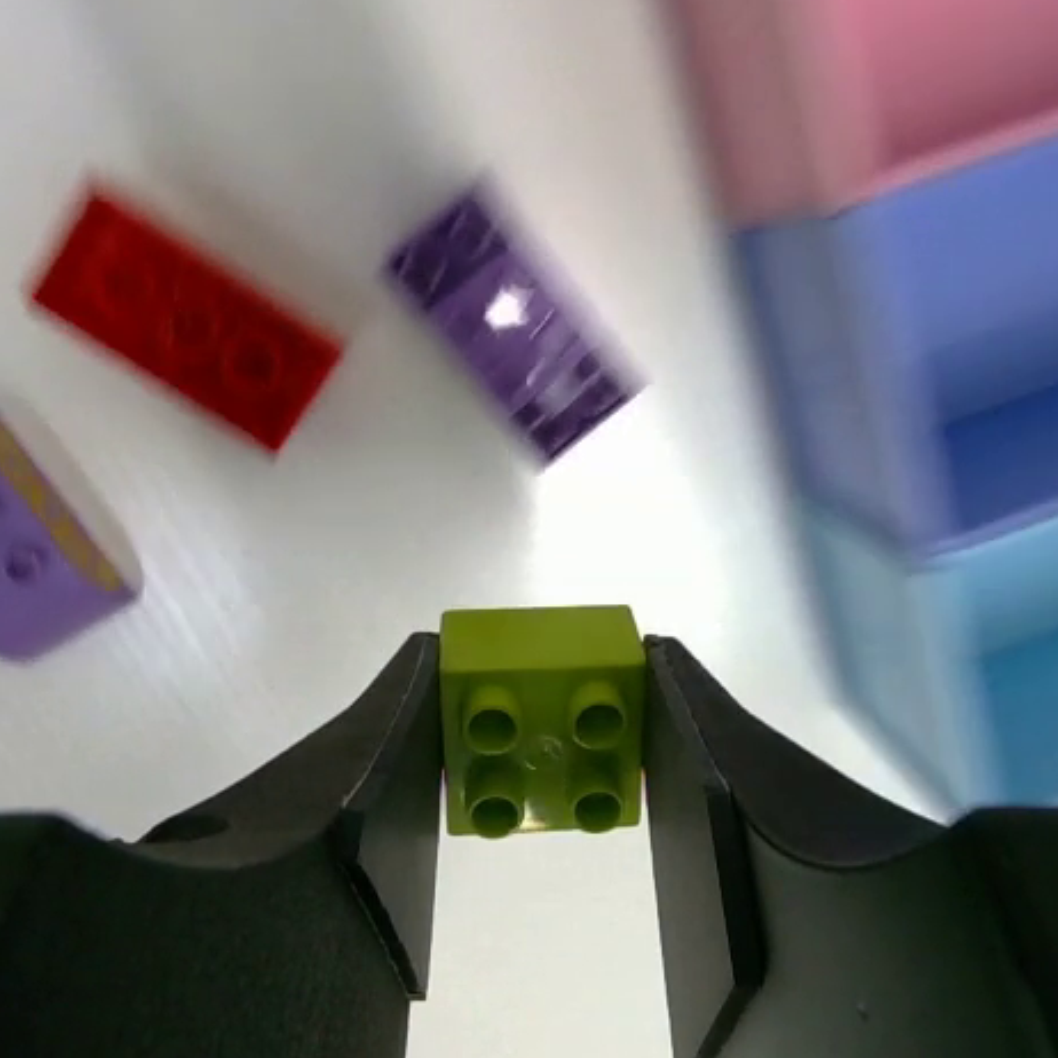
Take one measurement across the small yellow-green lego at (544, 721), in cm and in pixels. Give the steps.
Actual size ~ 3.4 cm
Opposite edges: (541, 610), (548, 830)
Size in the image = sqrt((548 - 541)**2 + (830 - 610)**2) = 220 px
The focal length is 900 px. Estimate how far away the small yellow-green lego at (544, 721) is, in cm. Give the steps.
Distance from the camera = focal length * actual size / size in the image = 900 * 3.4 / 220 = 13.9 cm
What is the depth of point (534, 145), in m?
0.227
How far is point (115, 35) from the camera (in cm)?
20.8
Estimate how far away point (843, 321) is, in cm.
17.9
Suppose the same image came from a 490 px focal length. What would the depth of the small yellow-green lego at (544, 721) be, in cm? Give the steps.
Distance from the camera = focal length * actual size / size in the image = 490 * 3.4 / 220 = 7.6 cm
